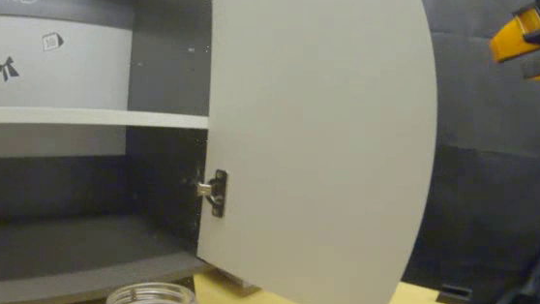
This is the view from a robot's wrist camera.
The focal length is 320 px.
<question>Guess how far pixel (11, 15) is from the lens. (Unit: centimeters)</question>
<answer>35.0 centimeters from the camera.</answer>
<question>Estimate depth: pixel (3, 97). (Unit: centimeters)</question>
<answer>Around 36.6 centimeters.</answer>
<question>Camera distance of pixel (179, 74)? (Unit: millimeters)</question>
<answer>Looks like 443 millimeters.</answer>
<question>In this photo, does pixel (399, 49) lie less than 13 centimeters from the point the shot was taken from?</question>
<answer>No.</answer>
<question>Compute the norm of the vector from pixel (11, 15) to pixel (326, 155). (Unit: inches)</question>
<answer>Just about 21.9 inches.</answer>
